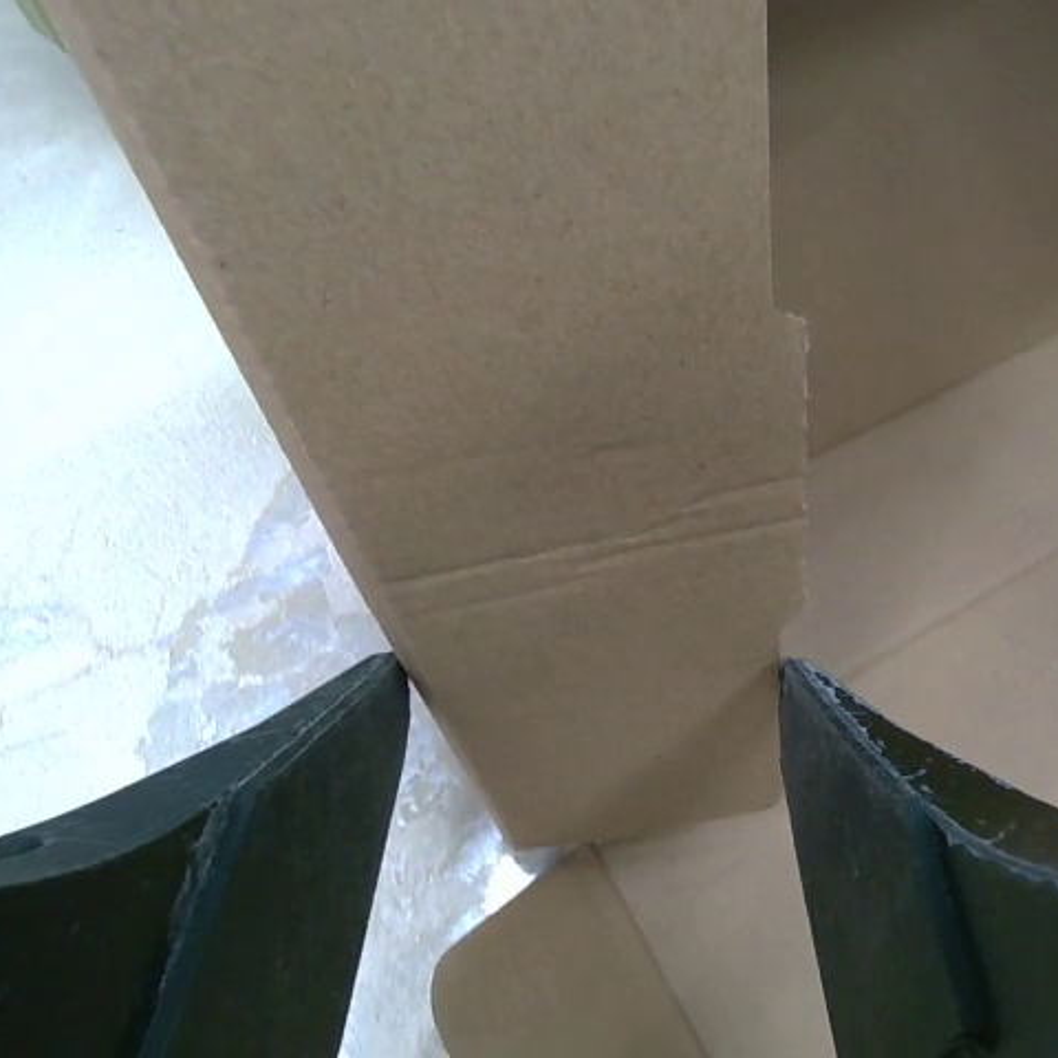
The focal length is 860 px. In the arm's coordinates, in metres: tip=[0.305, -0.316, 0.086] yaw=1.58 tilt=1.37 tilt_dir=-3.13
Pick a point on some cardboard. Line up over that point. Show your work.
Cardboard: at (472, 252)
Going straight down, the gripper lands at: (592, 677)
Gap right in the image ≈ -0.012 m
Gap up in the image ≈ 0.017 m
Image right, in the arm's axes = (cos(yaw), sin(yaw)) = (cos(1.58), sin(1.58)) = (-0.009, 1.000)
Image up, in the arm's axes = (-sin(yaw), cos(yaw)) = (-1.000, -0.009)
Move = gap right * image right + gap up * image up = -0.012 * (-0.009, 1.000) + 0.017 * (-1.000, -0.009) = (-0.017, -0.012) m
New position = tip + move = (0.305, -0.316) + (-0.017, -0.012) = (0.288, -0.328) m
Length of the move = sqrt((-0.017)^2 + (-0.012)^2) = 0.021 m
Already lined up (within 0.02 m)? 0.021 >= 0.02, so no
